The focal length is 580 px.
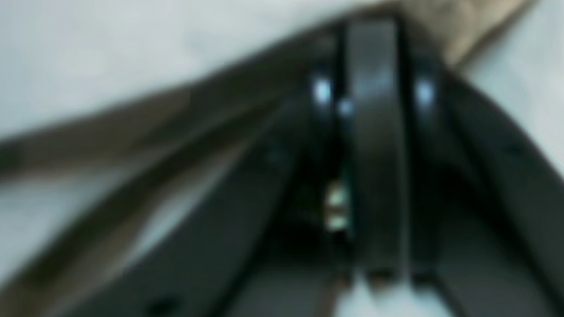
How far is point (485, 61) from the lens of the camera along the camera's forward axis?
130 millimetres

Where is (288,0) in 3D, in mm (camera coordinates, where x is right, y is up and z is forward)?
(2, 35, 127)

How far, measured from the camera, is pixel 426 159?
0.306ft

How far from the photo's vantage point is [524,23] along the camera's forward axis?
0.13 meters

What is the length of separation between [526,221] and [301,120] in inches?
1.56

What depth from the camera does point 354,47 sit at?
9.8cm

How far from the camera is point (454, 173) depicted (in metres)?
0.09

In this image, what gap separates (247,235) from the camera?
0.238 ft

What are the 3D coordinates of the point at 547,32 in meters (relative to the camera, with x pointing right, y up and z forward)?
(0.064, 0.030, 0.129)

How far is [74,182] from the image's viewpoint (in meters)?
0.14

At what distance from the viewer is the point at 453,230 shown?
0.09 meters

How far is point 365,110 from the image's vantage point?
0.305 ft

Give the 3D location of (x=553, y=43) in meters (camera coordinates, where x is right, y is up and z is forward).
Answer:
(0.065, 0.027, 0.129)
